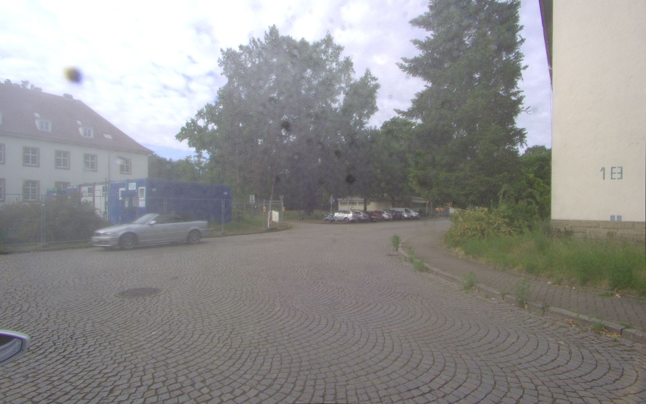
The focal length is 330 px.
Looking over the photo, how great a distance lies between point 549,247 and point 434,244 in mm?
6293

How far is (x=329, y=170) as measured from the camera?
43.2m

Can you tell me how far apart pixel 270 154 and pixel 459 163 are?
26.3 meters

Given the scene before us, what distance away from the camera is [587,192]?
1321 centimetres

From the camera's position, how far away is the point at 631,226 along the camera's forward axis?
1241 centimetres

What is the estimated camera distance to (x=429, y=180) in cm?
1647

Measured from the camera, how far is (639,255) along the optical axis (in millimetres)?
6849

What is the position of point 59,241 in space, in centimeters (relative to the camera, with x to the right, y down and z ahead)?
(-1102, 135, 1376)

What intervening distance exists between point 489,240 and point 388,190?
50.8m

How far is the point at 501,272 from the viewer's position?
8345 millimetres

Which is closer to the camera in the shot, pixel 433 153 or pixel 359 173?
pixel 433 153

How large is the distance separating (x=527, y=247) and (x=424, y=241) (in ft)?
22.4

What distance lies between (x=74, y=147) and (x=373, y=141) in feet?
136

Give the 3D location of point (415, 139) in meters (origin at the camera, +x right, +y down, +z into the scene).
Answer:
(4.75, -3.39, 17.01)

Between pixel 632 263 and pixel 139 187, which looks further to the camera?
pixel 139 187

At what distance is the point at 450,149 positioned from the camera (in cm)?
1662

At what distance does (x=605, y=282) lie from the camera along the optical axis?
20.0 feet

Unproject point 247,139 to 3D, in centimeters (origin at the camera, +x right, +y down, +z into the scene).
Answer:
(-1020, -885, 4459)

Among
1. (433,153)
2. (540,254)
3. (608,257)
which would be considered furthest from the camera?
(433,153)

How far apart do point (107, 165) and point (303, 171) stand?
26675mm

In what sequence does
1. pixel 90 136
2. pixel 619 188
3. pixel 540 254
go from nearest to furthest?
pixel 540 254
pixel 619 188
pixel 90 136

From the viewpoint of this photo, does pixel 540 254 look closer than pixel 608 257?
No

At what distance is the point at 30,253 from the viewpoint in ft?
37.4
